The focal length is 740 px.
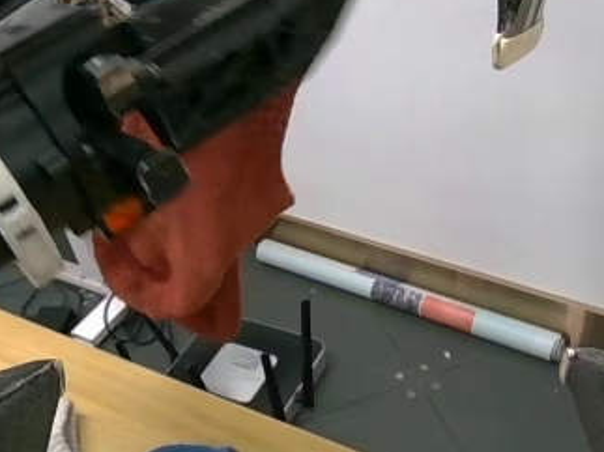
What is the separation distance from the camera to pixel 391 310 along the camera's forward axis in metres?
1.277

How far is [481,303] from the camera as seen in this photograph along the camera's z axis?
1.250m

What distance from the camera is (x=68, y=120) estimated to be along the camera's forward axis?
0.200m

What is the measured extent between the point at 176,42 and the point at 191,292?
5.69 inches

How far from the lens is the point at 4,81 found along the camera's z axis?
196 millimetres

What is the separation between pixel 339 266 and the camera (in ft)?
4.300

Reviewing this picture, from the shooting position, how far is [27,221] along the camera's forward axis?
0.624 ft

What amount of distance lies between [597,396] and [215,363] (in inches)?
40.10

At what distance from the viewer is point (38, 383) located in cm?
9.1

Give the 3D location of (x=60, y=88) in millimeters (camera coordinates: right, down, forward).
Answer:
(-67, -38, 200)

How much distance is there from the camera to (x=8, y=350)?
1.401ft

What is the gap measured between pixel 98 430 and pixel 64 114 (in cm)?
22.5

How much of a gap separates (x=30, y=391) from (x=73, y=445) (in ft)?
0.984

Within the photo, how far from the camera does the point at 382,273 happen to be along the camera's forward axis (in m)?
1.326

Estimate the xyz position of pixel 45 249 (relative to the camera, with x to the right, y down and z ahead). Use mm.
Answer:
(-71, 6, 197)

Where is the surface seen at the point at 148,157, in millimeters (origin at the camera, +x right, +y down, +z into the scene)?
(-43, -19, 203)
